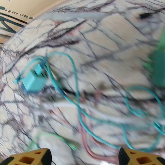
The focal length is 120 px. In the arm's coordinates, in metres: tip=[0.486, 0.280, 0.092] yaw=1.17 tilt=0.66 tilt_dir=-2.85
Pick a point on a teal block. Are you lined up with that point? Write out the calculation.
Teal block: at (33, 82)
Spot straight below the gripper: (113, 121)
Error right in the image ≈ -0.134 m
Error up in the image ≈ 0.064 m
Image right, in the arm's axes = (cos(yaw), sin(yaw)) = (cos(1.17), sin(1.17)) = (0.390, 0.921)
Image up, in the arm's axes = (-sin(yaw), cos(yaw)) = (-0.921, 0.390)
Move = error right * image right + error up * image up = -0.134 * (0.390, 0.921) + 0.064 * (-0.921, 0.390) = (-0.111, -0.098) m
Goal = tip + move = (0.486, 0.280) + (-0.111, -0.098) = (0.375, 0.182) m
Distance to move = sqrt((-0.111)^2 + (-0.098)^2) = 0.148 m
Lined up (within 0.02 m)? 0.148 >= 0.02, so no
